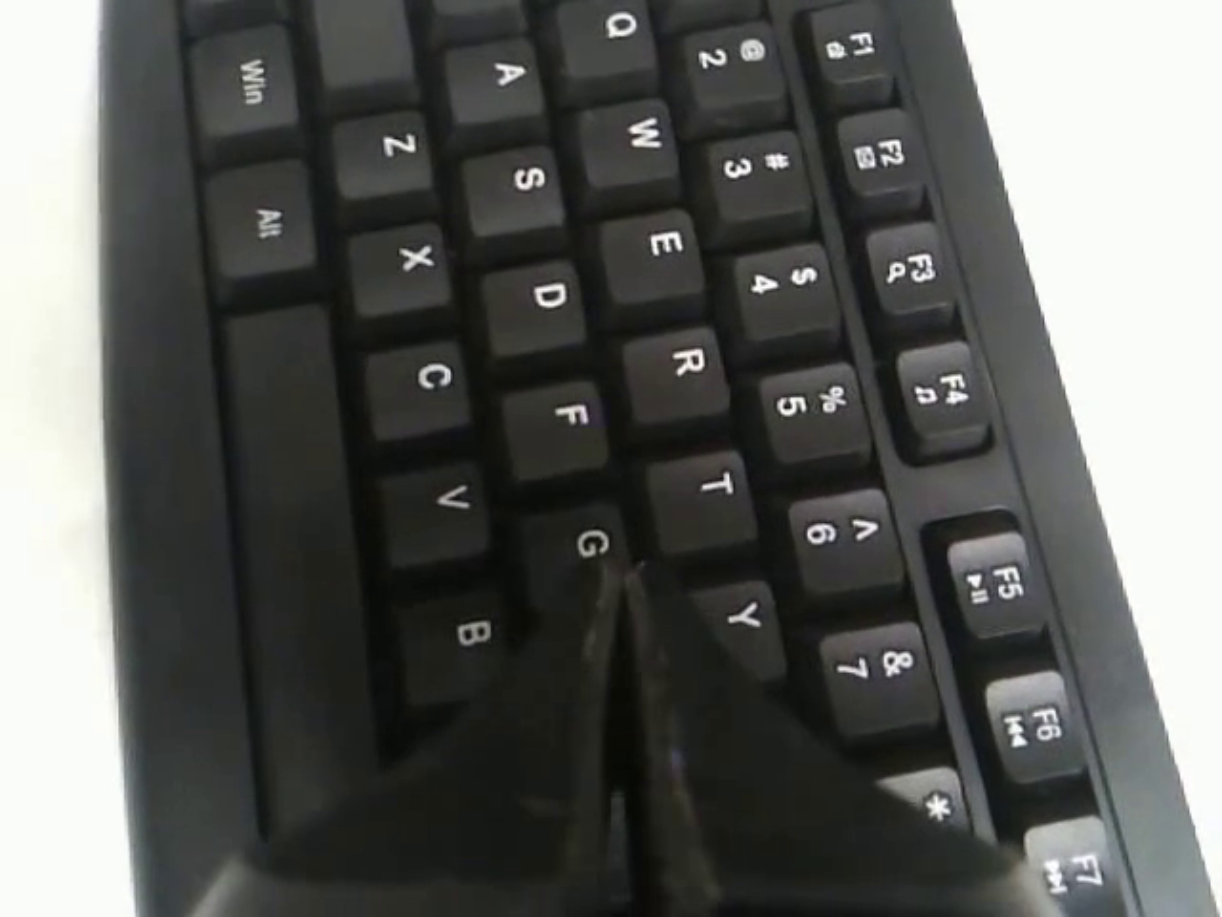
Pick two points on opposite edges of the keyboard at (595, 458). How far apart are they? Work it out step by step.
True size ≈ 14.4 cm
Endpoints: (109, 458), (1081, 458)
Apparent size = 1081 - 109 = 972 px
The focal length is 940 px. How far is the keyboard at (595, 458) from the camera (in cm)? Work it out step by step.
Depth = focal length × true size / apparent size = 940 × 14.4 / 972 = 13.9 cm
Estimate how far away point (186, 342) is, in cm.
14.4
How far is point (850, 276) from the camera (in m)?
0.14
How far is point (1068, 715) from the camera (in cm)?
12.8
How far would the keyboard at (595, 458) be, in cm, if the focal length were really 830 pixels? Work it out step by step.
Depth = focal length × true size / apparent size = 830 × 14.4 / 972 = 12.3 cm
